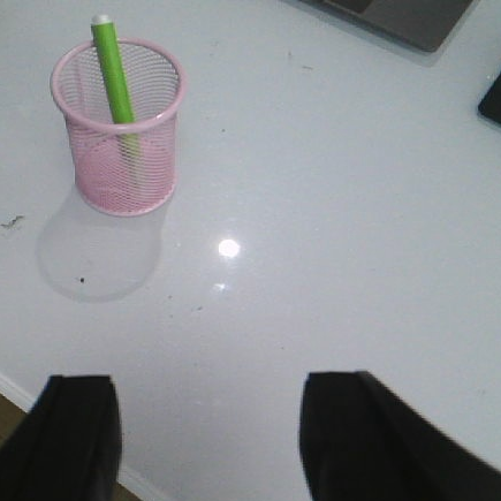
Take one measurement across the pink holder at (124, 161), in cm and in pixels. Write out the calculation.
Real span ~ 7.1 cm
Edge pixels: (67, 127), (174, 127)
Span in the image = 174 - 67 = 107 px
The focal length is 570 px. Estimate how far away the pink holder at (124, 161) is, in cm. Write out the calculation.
Distance from the camera = focal length * real span / span in the image = 570 * 7.1 / 107 = 37.8 cm
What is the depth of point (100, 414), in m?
0.101
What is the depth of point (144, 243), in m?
0.434
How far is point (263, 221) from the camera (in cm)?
45.1
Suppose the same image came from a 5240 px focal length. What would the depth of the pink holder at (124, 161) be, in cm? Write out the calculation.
Distance from the camera = focal length * real span / span in the image = 5240 * 7.1 / 107 = 347.7 cm
